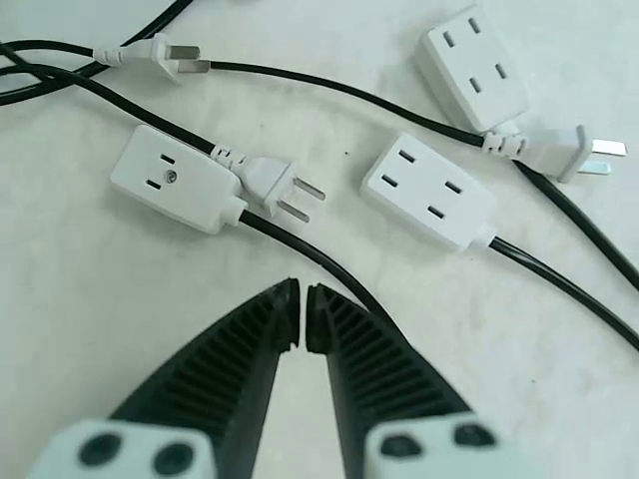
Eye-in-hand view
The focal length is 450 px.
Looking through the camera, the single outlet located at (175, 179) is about 7 in away.
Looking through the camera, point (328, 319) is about 5 in away.
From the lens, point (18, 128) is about 8 in away.
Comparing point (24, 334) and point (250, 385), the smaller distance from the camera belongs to point (250, 385).
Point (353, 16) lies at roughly 9 in from the camera.
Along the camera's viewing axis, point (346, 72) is 8 in out.
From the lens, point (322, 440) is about 7 in away.
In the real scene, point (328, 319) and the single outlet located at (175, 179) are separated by 4 in, point to point.
